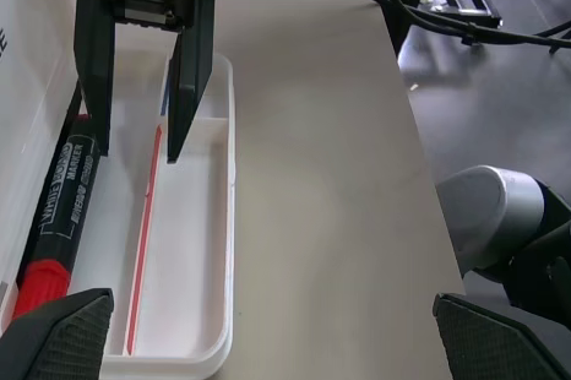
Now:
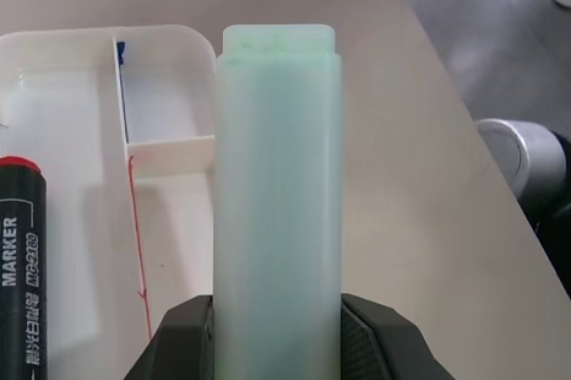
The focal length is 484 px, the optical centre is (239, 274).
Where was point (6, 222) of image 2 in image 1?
[76, 147]
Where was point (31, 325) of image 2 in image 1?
[78, 202]
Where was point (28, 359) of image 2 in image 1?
[72, 218]
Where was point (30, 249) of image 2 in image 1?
[86, 164]
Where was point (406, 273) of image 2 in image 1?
[330, 222]
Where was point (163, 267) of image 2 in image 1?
[166, 189]
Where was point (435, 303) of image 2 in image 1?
[345, 242]
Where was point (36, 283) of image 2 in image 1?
[86, 182]
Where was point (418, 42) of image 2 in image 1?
[390, 83]
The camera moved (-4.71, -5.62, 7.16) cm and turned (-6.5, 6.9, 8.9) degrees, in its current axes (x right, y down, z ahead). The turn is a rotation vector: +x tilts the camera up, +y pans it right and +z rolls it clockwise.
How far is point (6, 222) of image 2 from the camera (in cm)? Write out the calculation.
In image 1: (76, 147)
Lens distortion: small
Corrected for the turn = (76, 147) rotated by (6.5, -6.9, -8.9) degrees = (-23, 112)
Disparity in y = 112 - 222 = -110 px
Pixels from centre = 112 - 274 = -162 px
Depth = (focal length · move down - pixels from centre · move ahead) / disparity = (484 · (-5.62) - (-162) · 7.16) / (-110) = (-2720.08 - (-1159.92)) / (-110) = -1560.16 / (-110) = 14.2 cm
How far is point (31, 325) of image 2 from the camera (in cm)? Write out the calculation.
In image 1: (78, 202)
Lens distortion: small
Corrected for the turn = (78, 202) rotated by (6.5, -6.9, -8.9) degrees = (-9, 172)
Disparity in y = 172 - 325 = -153 px
Pixels from centre = 172 - 274 = -102 px
Depth = (focal length · move down - pixels from centre · move ahead) / disparity = (484 · (-5.62) - (-102) · 7.16) / (-153) = (-2720.08 - (-730.32)) / (-153) = -1989.76 / (-153) = 13.0 cm
